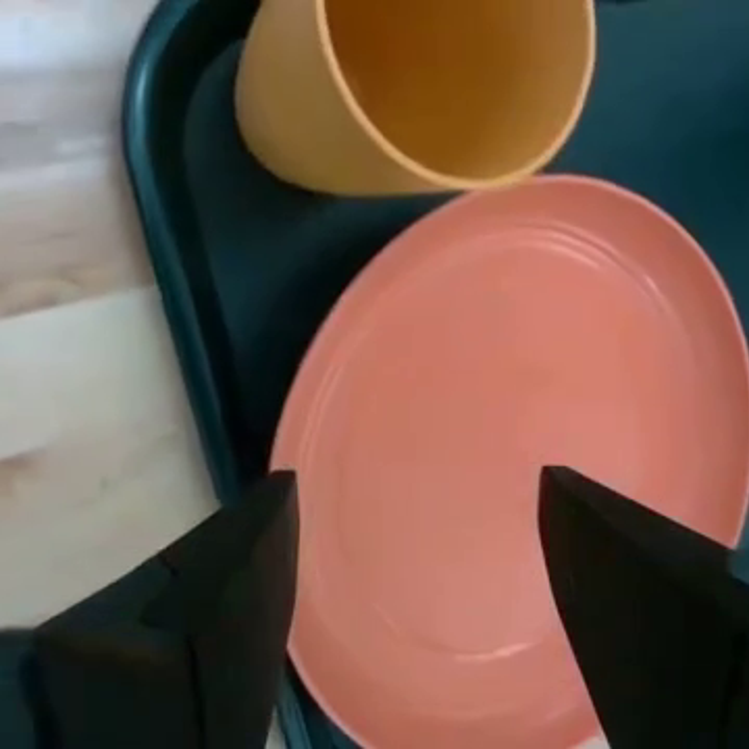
How far away is the orange-yellow cup from the hand's fingertips in cm? Format: JSON
Answer:
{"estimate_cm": 15.8}
